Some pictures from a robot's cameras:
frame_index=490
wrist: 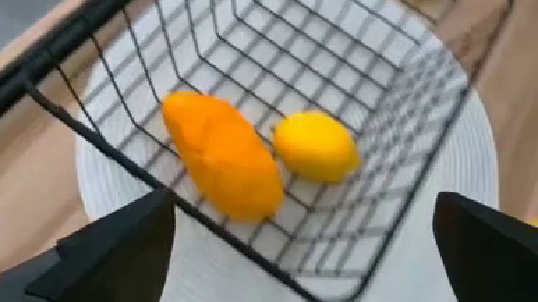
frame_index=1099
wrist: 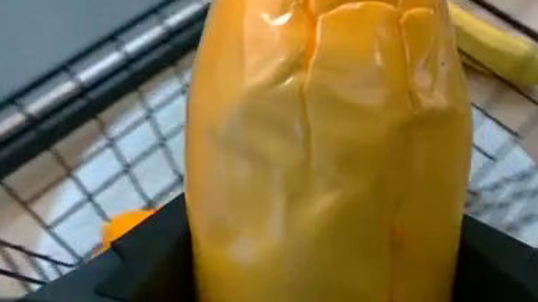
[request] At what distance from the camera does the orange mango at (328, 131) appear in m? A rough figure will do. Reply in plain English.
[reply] Roughly 0.06 m from the viewpoint.
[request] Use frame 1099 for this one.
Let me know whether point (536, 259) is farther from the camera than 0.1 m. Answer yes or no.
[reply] no
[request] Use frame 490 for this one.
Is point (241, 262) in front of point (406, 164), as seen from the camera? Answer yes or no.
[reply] yes
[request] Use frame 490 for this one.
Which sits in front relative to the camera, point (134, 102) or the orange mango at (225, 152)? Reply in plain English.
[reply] The orange mango at (225, 152) is nearer the lens.
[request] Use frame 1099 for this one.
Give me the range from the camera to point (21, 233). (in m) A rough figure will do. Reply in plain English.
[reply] Estimated at 0.31 m.
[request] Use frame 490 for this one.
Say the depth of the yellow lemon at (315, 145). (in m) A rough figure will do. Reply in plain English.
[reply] Its depth is about 0.34 m.
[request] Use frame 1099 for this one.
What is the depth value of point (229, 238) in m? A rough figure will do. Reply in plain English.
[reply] Somewhere near 0.07 m.
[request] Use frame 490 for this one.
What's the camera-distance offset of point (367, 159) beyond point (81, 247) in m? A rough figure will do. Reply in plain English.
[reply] By about 0.32 m.
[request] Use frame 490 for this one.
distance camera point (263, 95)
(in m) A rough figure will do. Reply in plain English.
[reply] 0.40 m, roughly.
